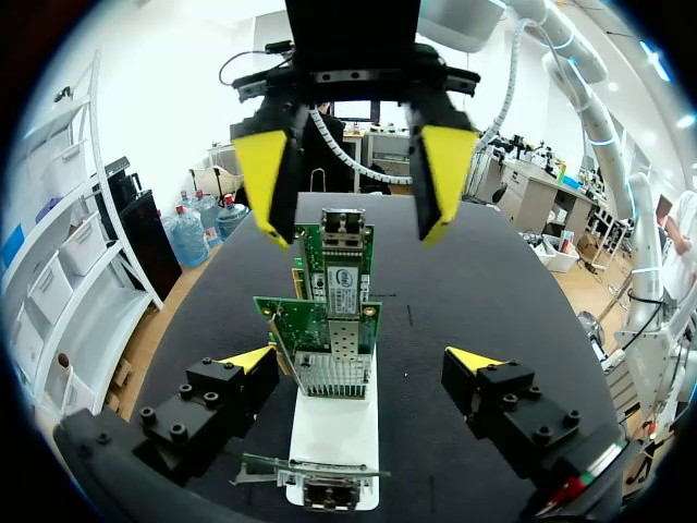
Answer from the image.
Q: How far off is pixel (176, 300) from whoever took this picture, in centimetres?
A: Depth: 120.8 centimetres.
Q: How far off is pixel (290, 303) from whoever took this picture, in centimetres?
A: Depth: 11.3 centimetres.
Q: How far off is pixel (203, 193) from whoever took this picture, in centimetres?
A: Depth: 168.9 centimetres.
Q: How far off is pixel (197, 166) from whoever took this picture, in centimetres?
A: Depth: 188.7 centimetres.
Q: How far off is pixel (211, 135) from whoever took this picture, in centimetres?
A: Depth: 198.4 centimetres.
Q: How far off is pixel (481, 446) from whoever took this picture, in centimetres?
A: Depth: 15.2 centimetres.
